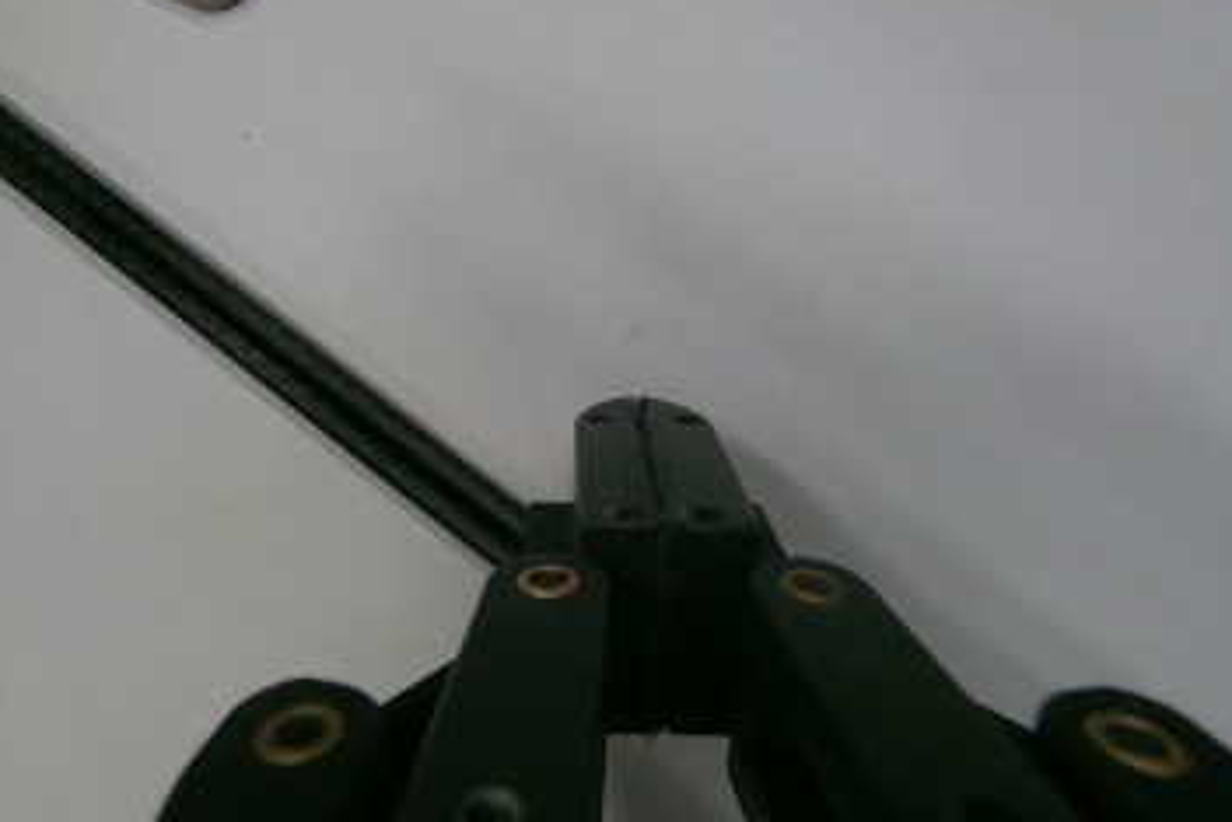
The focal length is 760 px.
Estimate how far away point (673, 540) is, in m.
0.074
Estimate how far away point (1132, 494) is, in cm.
11.2
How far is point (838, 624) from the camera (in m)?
0.065
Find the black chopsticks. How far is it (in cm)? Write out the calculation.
Location: (173, 278)
Edge pixels: (147, 293), (186, 243)
Size in pixels = √((186 − 147)² + (293 − 243)²) = 63 px
Actual size ≈ 1.1 cm
Depth = focal length × actual size ÷ size in pixels = 760 × 1.1 ÷ 63 = 13.3 cm
